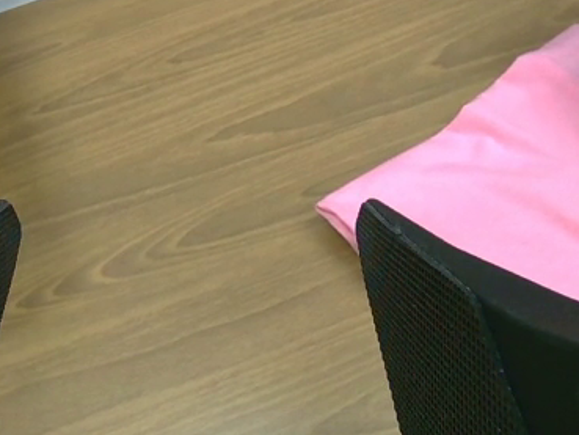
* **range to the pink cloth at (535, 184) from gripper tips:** 34.6 cm.
